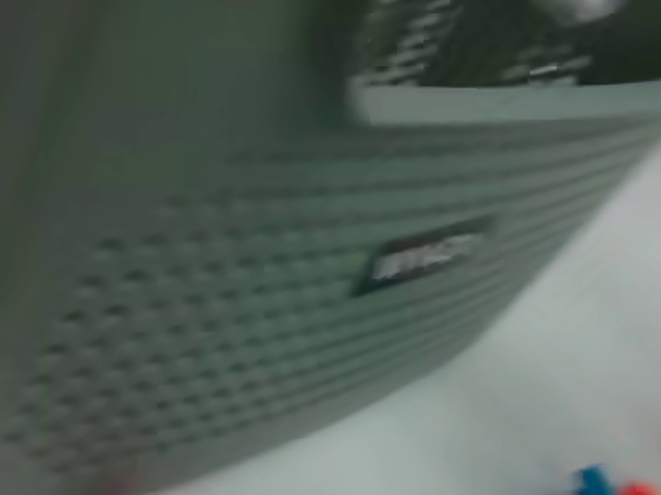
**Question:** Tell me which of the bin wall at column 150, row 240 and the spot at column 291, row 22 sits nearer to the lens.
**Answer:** The spot at column 291, row 22.

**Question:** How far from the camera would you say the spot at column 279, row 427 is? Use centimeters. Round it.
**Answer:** 32 centimeters.

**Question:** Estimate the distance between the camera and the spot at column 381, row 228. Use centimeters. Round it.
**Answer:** 25 centimeters.

